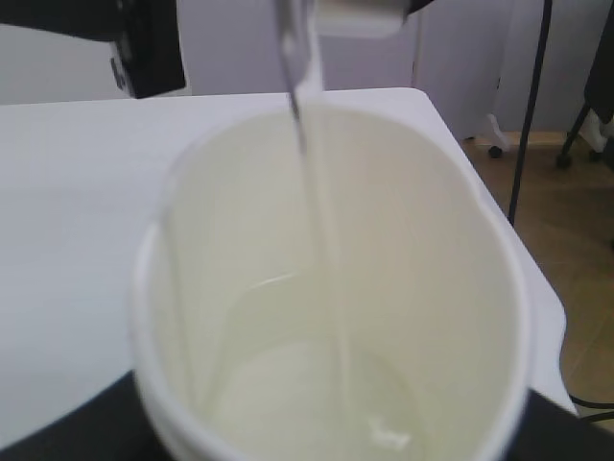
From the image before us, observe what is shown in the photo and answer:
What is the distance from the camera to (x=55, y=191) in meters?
0.407

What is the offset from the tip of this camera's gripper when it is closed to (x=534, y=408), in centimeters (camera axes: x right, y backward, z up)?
(3.3, 4.7, 0.2)

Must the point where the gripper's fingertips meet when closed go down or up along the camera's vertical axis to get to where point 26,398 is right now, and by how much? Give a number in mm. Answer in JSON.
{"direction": "down", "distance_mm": 59}

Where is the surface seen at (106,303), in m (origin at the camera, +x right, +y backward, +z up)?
(-0.122, -0.289, -0.054)

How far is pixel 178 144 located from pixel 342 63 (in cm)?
116.3

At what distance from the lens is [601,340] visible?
1122 mm

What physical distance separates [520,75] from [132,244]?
1.789 meters

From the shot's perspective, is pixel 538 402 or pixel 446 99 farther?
pixel 446 99

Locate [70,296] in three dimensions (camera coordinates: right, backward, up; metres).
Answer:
(-0.147, -0.296, -0.051)

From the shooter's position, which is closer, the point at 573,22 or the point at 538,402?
the point at 538,402

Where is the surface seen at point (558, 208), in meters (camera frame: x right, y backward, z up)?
(0.830, -1.569, 0.020)

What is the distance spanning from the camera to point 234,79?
1.533 meters

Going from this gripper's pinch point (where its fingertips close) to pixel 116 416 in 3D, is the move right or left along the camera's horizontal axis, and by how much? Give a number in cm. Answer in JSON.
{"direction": "left", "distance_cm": 3.1}

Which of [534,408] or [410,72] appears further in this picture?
[410,72]

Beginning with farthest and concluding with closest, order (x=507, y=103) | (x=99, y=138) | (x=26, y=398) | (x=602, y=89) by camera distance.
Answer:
(x=507, y=103), (x=602, y=89), (x=99, y=138), (x=26, y=398)

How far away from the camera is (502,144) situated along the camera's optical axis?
1.853 m

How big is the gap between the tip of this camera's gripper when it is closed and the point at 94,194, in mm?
336

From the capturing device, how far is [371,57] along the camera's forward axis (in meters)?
1.525

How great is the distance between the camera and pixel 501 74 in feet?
5.717

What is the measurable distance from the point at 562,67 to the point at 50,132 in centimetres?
178.9

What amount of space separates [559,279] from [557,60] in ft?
2.908

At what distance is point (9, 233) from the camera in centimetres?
35.7

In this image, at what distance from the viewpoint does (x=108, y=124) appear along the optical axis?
1.718ft

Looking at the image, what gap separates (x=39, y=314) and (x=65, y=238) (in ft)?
0.259

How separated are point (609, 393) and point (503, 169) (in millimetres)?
952

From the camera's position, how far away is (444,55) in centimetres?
159.9

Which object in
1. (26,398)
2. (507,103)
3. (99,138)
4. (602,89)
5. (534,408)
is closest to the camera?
(534,408)
